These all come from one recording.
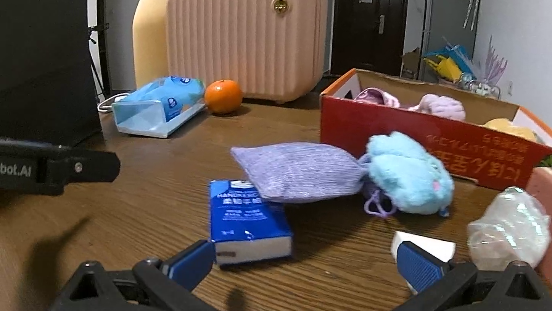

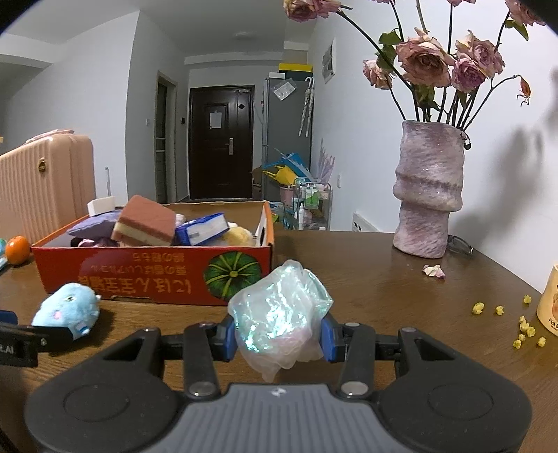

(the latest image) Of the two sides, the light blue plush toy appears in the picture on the left.
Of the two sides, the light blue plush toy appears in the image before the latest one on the right.
